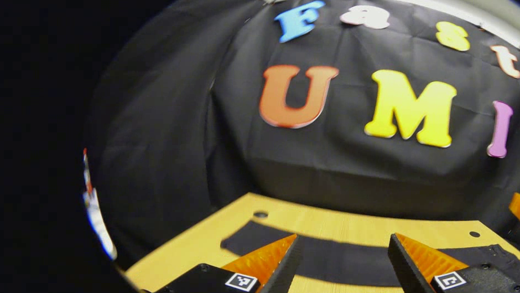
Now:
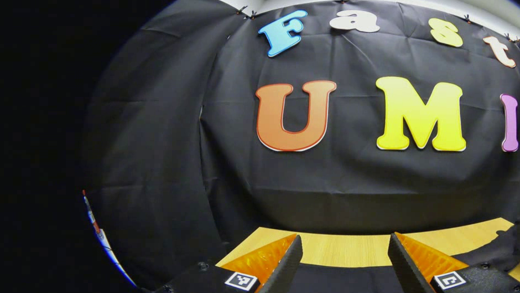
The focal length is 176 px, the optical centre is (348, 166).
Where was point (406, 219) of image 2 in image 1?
[383, 202]
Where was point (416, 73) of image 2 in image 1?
[413, 70]
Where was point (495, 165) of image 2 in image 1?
[478, 167]
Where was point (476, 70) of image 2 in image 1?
[475, 74]
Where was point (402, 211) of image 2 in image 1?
[380, 194]
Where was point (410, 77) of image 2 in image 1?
[407, 73]
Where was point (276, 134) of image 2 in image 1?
[276, 110]
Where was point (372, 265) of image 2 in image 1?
[343, 239]
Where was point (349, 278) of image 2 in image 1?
[317, 245]
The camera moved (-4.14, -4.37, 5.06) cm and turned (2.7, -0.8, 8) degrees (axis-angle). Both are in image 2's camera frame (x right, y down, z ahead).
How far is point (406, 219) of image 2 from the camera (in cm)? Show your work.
Match in image 1: (383, 202)
Lens distortion: too large to triangulate
Estimated depth ≈ 54.6 cm
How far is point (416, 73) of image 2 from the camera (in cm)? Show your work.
Match in image 1: (413, 70)
Lens distortion: too large to triangulate
Estimated depth ≈ 51.2 cm
